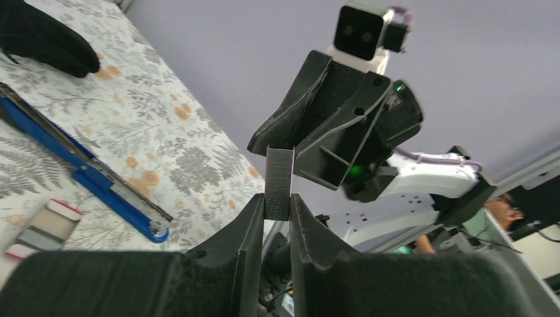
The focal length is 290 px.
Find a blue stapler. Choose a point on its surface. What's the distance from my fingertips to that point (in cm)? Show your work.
Where the fingertips would meet: pixel (277, 197), depth ~ 14.9 cm
Blue stapler: pixel (94, 175), depth ~ 37.7 cm
Forward = object depth - fingertip depth = 37.7 - 14.9 = 22.8 cm
Right of the fingertips ~ -24.9 cm
Down from the fingertips ~ 0.0 cm
Total distance = sqrt(forward**2 + right**2 + down**2) = sqrt(22.8**2 + (-24.9)**2 + 0.0**2) = 33.8 cm
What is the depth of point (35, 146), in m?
0.36
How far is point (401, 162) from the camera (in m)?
0.39
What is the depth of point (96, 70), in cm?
46.4
